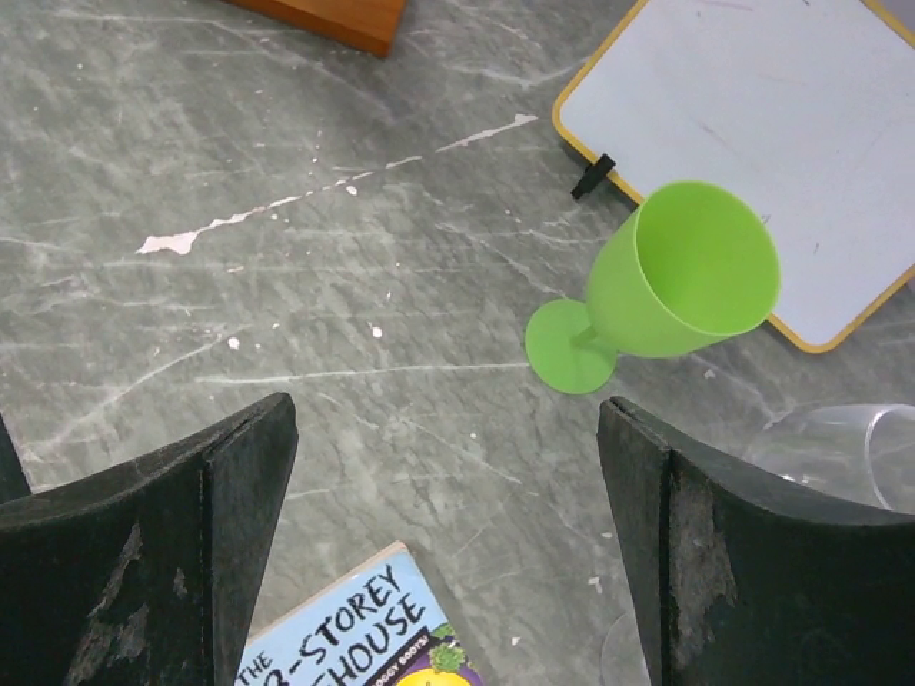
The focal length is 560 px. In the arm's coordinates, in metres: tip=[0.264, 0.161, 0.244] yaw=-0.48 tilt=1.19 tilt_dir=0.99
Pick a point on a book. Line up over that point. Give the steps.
Book: pixel (376, 629)
Where the gripper would land: (379, 466)
Gap right in the picture ≈ 0.001 m
Gap up in the picture ≈ -0.094 m
Picture right, in the arm's axes = (cos(yaw), sin(yaw)) = (cos(-0.48), sin(-0.48)) = (0.887, -0.462)
Picture up, in the arm's axes = (-sin(yaw), cos(yaw)) = (0.462, 0.887)
Move = gap right × picture right + gap up × picture up = 0.001 × (0.887, -0.462) + (-0.094) × (0.462, 0.887) = (-0.043, -0.084) m
Target = tip + move = (0.264, 0.161) + (-0.043, -0.084) = (0.221, 0.077) m
Length of the move = √((-0.043)² + (-0.084)²) = 0.094 m
Lined up before moving (within 0.02 m)? 0.094 ≥ 0.02, so no
